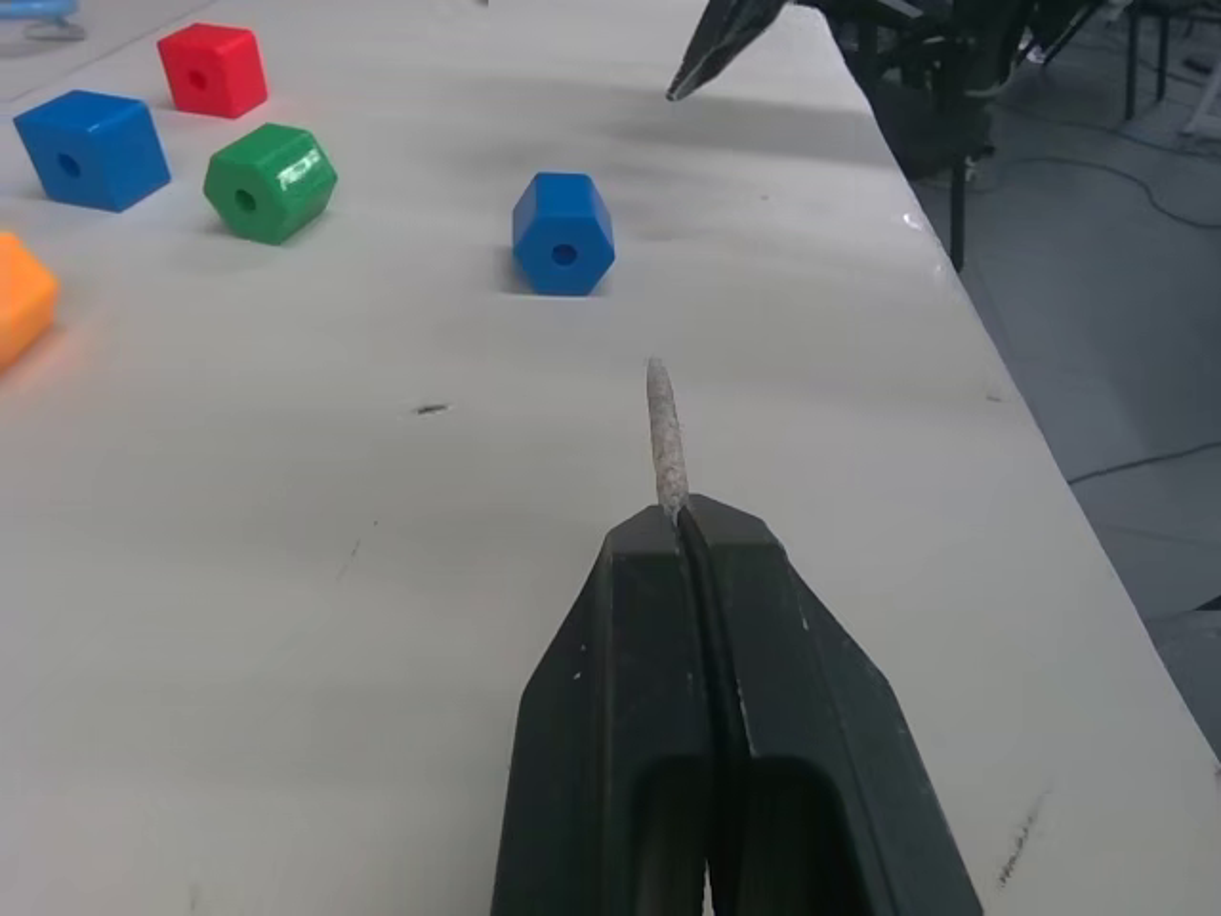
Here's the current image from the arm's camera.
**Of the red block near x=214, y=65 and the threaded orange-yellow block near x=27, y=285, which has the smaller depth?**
The threaded orange-yellow block

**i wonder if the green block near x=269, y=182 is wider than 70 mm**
No

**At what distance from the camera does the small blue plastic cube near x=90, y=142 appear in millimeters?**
About 244 mm

